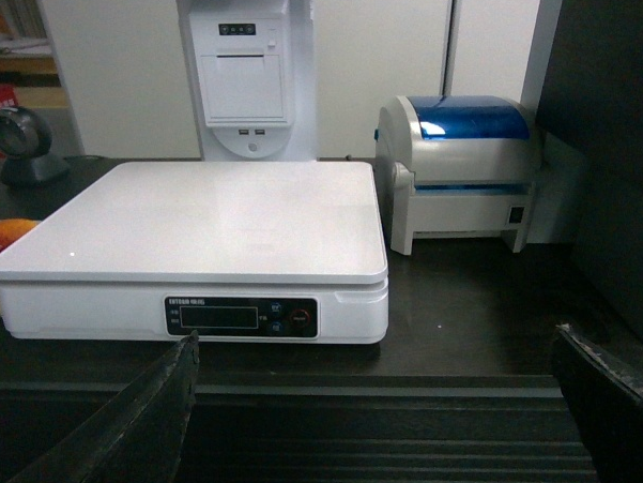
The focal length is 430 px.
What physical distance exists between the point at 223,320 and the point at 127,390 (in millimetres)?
300

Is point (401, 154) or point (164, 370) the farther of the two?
point (401, 154)

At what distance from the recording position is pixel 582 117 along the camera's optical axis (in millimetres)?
408

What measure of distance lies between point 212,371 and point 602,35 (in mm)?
452

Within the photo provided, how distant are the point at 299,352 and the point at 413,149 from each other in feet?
0.852

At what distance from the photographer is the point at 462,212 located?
521 mm

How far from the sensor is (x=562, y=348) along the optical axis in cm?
9.4

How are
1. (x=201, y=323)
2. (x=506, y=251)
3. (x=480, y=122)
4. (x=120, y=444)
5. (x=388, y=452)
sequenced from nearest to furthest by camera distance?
(x=120, y=444), (x=201, y=323), (x=388, y=452), (x=480, y=122), (x=506, y=251)

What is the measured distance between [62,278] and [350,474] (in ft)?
1.071

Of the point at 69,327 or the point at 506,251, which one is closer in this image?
the point at 69,327

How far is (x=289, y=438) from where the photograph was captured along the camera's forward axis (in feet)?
1.339

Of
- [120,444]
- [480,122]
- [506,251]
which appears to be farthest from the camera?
[506,251]

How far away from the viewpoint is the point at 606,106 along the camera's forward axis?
1.210 feet

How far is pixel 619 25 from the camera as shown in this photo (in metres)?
0.354

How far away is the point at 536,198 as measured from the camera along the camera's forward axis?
52.1 cm

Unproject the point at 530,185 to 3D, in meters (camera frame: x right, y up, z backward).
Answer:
(0.246, 0.066, -0.507)

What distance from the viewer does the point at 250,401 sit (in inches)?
15.35

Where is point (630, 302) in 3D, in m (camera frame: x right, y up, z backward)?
(0.307, -0.061, -0.420)

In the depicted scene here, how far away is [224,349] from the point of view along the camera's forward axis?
0.402m

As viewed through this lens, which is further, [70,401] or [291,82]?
[291,82]

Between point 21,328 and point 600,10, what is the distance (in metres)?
0.592

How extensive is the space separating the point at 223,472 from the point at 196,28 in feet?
1.742

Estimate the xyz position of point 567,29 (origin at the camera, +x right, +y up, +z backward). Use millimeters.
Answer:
(248, 214, -433)
